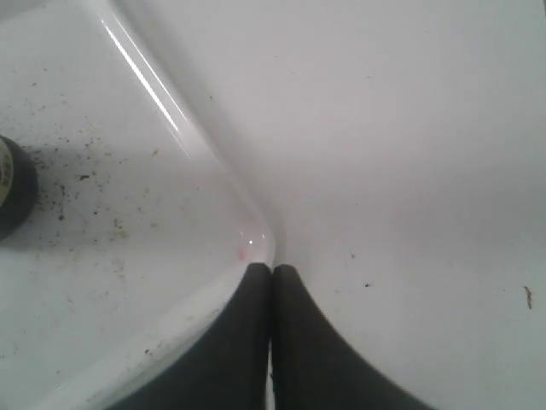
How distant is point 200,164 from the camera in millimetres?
266

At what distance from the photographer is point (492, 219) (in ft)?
0.905

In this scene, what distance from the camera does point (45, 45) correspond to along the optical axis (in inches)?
11.10

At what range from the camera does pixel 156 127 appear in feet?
0.892

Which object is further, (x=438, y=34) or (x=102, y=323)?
(x=438, y=34)

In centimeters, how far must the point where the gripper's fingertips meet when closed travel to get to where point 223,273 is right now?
13.4

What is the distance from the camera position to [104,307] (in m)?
0.239

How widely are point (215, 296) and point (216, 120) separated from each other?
113mm

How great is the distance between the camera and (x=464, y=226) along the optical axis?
27.3 centimetres

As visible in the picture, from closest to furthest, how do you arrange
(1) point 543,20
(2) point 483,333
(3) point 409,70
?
(2) point 483,333 < (3) point 409,70 < (1) point 543,20

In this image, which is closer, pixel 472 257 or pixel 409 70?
pixel 472 257

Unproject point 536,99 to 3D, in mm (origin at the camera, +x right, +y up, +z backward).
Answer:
(190, 63, -306)

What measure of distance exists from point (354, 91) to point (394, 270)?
124 mm

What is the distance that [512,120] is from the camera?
0.980 ft

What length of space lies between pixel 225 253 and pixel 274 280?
0.496ft

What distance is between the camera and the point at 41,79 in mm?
275

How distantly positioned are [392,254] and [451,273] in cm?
3.9

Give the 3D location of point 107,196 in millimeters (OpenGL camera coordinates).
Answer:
(-99, -6, -256)

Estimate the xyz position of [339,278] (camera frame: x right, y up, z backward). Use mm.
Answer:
(41, -56, -256)

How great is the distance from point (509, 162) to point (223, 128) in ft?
0.641

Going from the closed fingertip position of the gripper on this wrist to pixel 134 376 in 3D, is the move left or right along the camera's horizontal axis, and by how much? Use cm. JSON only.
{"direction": "left", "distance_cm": 7.4}

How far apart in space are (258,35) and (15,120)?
0.169 m

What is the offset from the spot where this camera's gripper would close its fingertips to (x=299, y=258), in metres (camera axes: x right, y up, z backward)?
(0.017, -0.012, -0.137)

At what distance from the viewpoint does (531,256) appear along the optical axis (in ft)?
0.890

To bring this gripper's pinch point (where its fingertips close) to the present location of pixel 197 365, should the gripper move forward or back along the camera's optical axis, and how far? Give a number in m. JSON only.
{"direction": "back", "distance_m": 0.050}

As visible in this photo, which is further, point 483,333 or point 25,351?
point 483,333

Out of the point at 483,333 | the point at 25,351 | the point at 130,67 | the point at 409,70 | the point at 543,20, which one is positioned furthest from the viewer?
the point at 543,20
